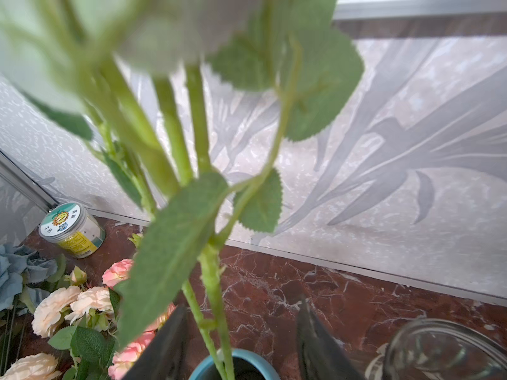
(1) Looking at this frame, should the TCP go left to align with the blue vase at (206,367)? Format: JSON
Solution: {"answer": true}
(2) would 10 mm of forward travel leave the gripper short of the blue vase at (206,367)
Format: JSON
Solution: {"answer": true}
